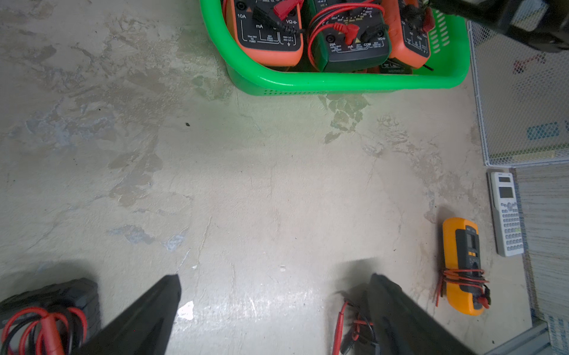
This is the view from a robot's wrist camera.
Taken left-right from the claw, the yellow multimeter is located 29.5 centimetres right.
The axial distance from the jaws to the yellow multimeter is 15.6 centimetres.
